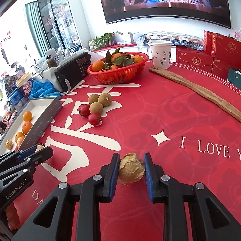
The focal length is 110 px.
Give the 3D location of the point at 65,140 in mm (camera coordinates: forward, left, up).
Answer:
(191, 102, -35)

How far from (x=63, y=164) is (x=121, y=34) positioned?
180.2 cm

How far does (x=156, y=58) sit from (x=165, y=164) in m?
0.29

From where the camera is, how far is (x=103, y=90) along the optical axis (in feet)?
0.91

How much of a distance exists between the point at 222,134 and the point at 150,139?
0.385 ft

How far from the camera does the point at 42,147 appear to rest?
15.5cm

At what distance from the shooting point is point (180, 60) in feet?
3.24

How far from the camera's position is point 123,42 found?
58.45 inches

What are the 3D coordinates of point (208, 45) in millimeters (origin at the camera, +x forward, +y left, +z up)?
(769, -927, 860)

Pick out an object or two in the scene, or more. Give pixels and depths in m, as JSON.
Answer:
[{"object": "long wooden stick", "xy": [214, 100], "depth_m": 0.163}, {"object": "paper cup", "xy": [160, 53], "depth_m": 0.264}]

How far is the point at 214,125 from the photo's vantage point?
13.6cm

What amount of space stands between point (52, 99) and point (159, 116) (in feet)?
0.88

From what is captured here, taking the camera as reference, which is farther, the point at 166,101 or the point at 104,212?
the point at 166,101

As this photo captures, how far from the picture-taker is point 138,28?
1307 millimetres

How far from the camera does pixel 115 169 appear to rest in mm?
89

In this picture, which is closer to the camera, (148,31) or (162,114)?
(162,114)

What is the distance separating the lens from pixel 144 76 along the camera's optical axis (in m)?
0.28

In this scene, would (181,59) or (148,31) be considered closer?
(181,59)
